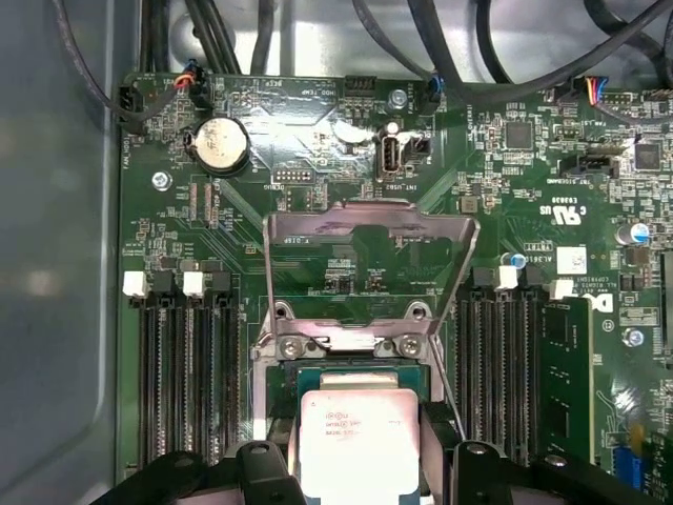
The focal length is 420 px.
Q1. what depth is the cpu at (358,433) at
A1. 145mm

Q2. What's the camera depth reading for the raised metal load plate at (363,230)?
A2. 172mm

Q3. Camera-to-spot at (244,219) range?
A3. 168mm

